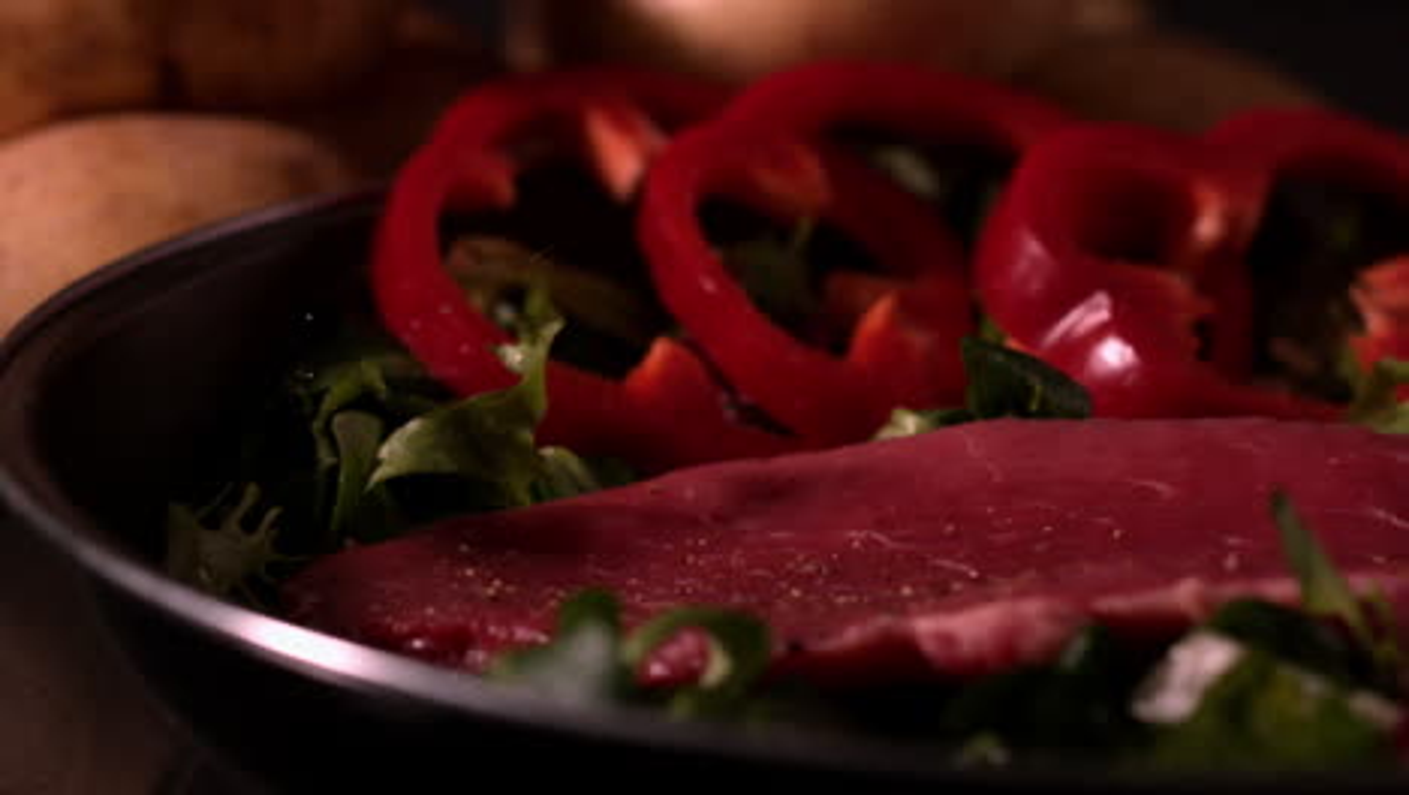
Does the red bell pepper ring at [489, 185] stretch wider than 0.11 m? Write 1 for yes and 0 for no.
0
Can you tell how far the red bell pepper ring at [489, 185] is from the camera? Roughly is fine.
0.46 m, roughly.
